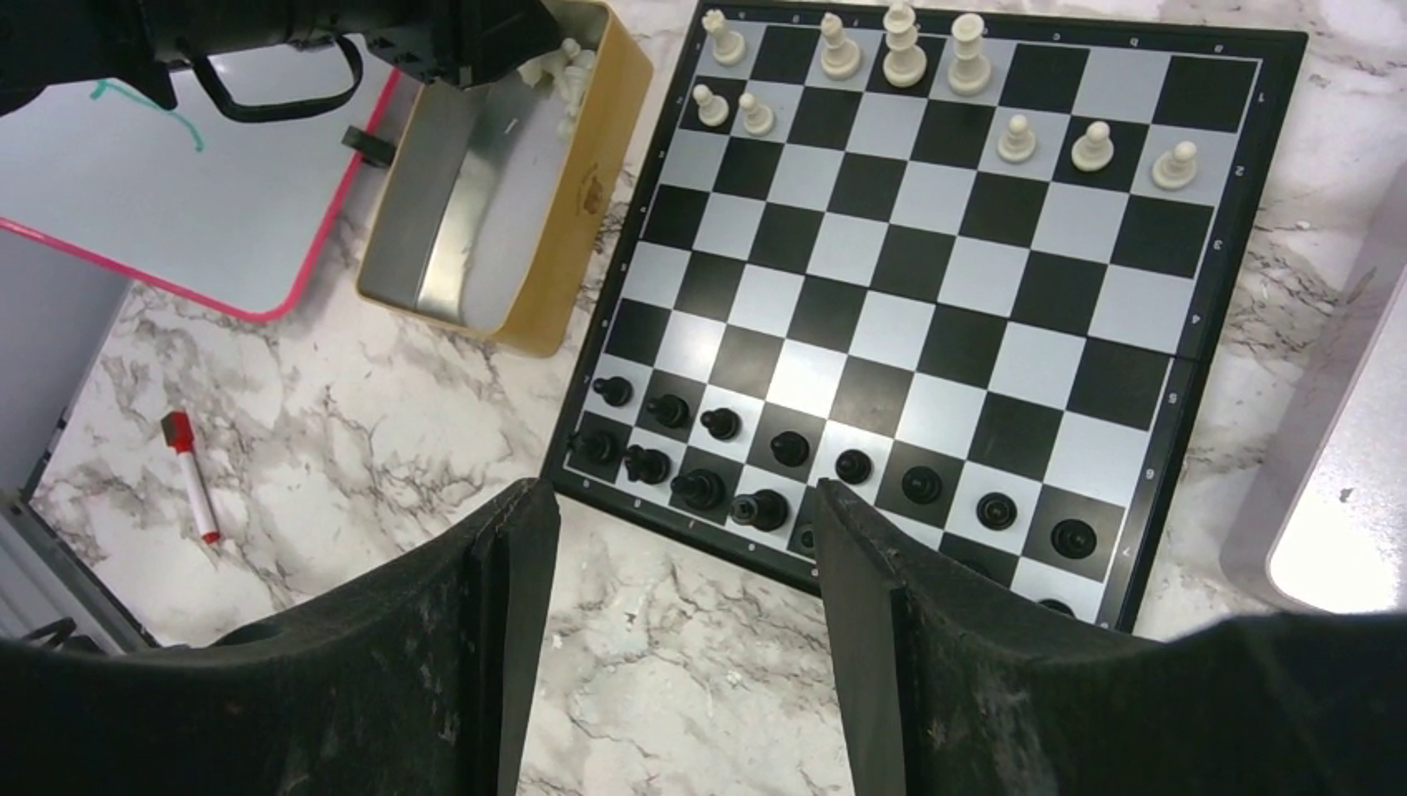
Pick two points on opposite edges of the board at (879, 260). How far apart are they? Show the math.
Actual size ≈ 27.9 cm
Endpoints: (637, 188), (1210, 358)
Size in the image = sqrt((1210 - 637)^2 + (358 - 188)^2) = 598 px
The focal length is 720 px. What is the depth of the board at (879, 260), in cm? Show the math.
Distance = focal length * actual size / size in the image = 720 * 27.9 / 598 = 33.6 cm
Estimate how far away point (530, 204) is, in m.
0.436
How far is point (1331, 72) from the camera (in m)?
0.297
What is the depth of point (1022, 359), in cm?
30.8
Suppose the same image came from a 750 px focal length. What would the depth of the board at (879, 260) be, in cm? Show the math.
Distance = focal length * actual size / size in the image = 750 * 27.9 / 598 = 35.0 cm
